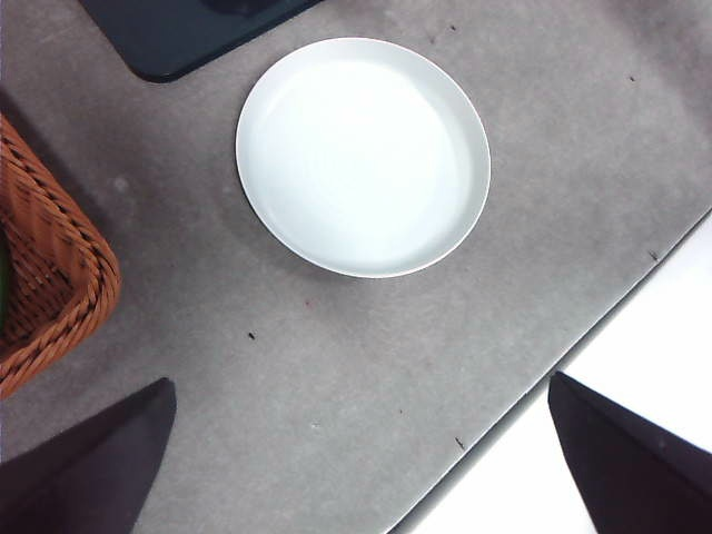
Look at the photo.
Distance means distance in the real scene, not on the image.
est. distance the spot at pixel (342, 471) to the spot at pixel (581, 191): 285 mm.
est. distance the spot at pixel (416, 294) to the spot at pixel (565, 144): 185 mm.
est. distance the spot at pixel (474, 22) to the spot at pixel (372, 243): 220 mm.
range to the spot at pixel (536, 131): 418 mm.
